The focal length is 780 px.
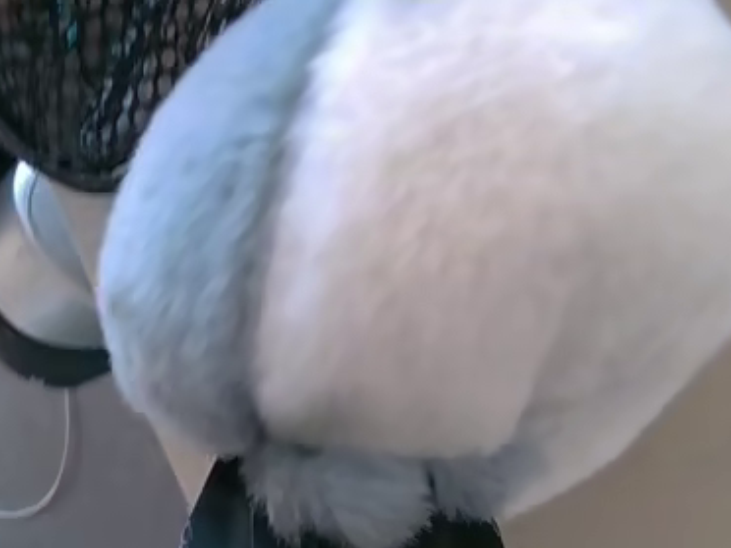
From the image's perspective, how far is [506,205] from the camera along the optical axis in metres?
0.07

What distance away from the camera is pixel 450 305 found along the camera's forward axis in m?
0.07

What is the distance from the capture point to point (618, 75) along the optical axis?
7.2cm

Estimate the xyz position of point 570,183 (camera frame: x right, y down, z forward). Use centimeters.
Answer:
(1.7, -0.7, 6.9)

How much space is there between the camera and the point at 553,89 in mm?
70

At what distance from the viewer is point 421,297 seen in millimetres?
67

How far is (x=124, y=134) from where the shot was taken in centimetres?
13.3

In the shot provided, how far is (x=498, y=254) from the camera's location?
68 millimetres

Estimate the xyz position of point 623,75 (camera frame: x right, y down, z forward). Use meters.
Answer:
(0.022, -0.017, 0.072)

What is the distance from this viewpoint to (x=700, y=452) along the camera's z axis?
0.12 metres

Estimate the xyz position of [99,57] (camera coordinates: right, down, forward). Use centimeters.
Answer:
(-4.6, -3.8, 13.4)

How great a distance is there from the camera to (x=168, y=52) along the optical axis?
0.13 meters
